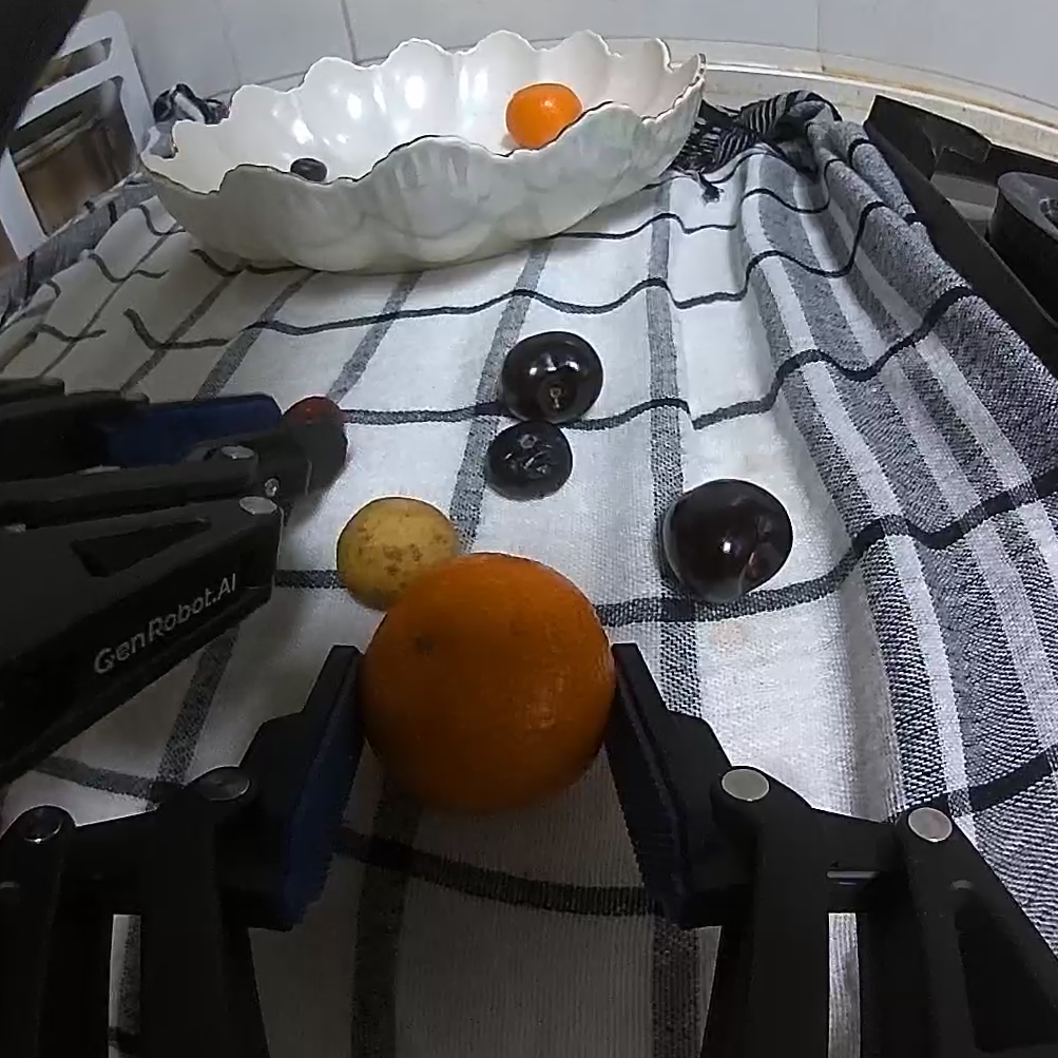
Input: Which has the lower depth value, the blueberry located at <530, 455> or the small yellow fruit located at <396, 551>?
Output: the small yellow fruit
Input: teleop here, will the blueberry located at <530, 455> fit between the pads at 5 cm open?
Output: yes
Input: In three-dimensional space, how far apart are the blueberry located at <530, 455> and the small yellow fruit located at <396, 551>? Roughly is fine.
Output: 5 cm
